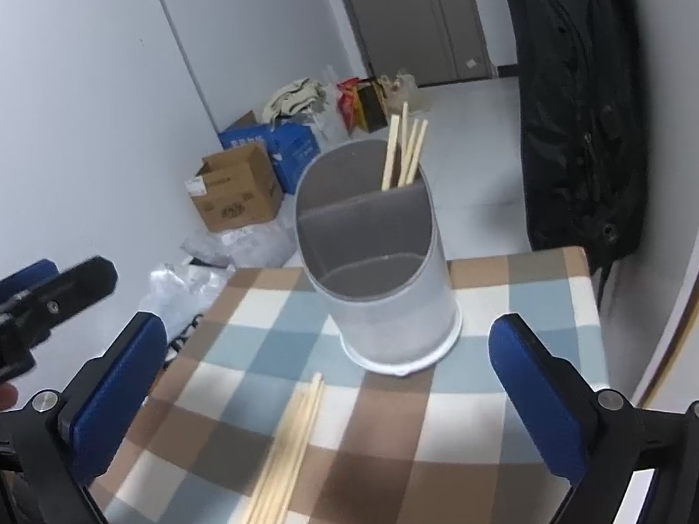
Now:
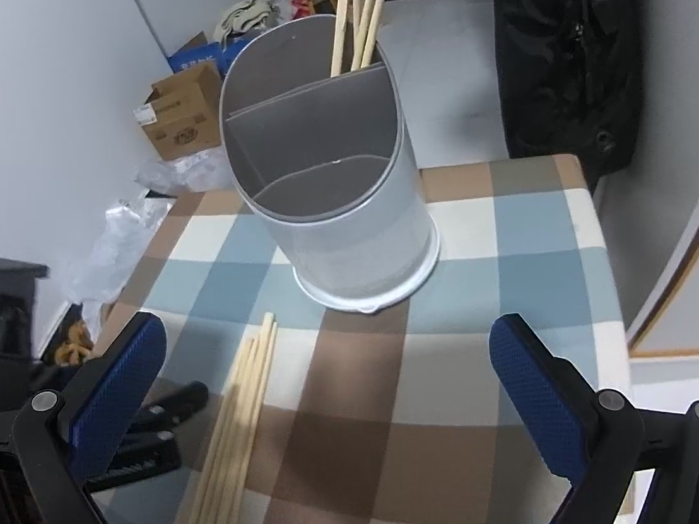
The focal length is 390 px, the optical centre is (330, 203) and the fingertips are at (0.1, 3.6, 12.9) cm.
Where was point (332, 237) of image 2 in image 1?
[376, 313]
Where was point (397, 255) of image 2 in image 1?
[427, 330]
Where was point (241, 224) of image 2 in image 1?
[295, 299]
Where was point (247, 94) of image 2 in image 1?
[315, 198]
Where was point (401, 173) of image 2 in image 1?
[433, 267]
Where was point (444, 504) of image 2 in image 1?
out of view
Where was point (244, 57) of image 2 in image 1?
[314, 168]
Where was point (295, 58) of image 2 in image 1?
[354, 172]
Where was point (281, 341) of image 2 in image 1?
[328, 395]
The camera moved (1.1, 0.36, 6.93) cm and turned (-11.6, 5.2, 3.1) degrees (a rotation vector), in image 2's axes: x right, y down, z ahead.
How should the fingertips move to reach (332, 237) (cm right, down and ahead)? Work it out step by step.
In image 1: (376, 313)
Lens distortion: too large to triangulate
Depth ≈ 21.0 cm
Right of the camera = (x − centre x) × depth / focal length = (332 − 330) × 21.0 / 390 = 0.1 cm
Down from the camera = (y − centre y) × depth / focal length = (237 − 203) × 21.0 / 390 = 1.8 cm
From the fingertips = (right, down, depth) − fingertips = (0.1, 1.8, 21.0) − (0.1, 3.6, 12.9) = (0.0, -1.8, 8.1) cm
Between the fingers? no
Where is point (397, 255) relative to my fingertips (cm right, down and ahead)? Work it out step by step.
In image 1: (427, 330)
Lens distortion: too large to triangulate
Depth ≈ 23.6 cm
Right of the camera = (x − centre x) × depth / focal length = (397 − 330) × 23.6 / 390 = 4.1 cm
Down from the camera = (y − centre y) × depth / focal length = (255 − 203) × 23.6 / 390 = 3.1 cm
From the fingertips = (right, down, depth) − fingertips = (4.1, 3.1, 23.6) − (0.1, 3.6, 12.9) = (4.0, -0.5, 10.7) cm
Between the fingers? no
